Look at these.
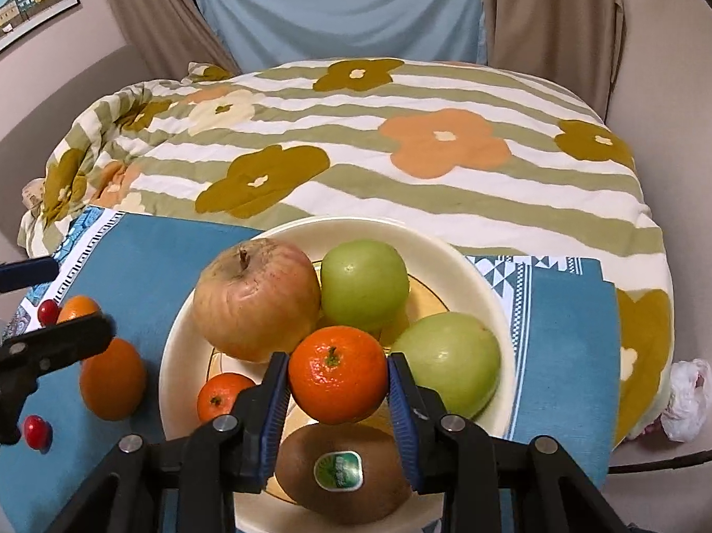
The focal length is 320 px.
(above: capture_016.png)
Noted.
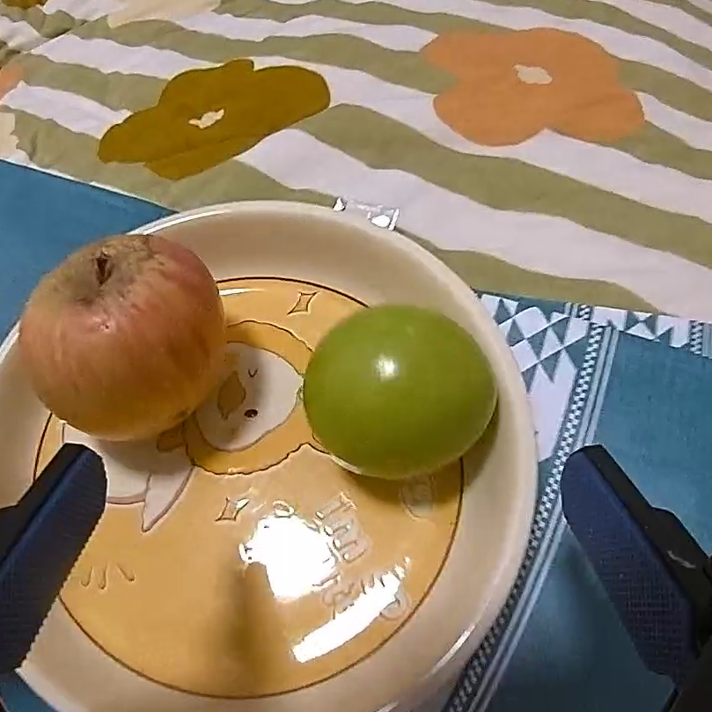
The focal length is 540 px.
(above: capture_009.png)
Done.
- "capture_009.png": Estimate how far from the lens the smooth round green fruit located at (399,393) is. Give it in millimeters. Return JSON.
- {"estimate_mm": 136}
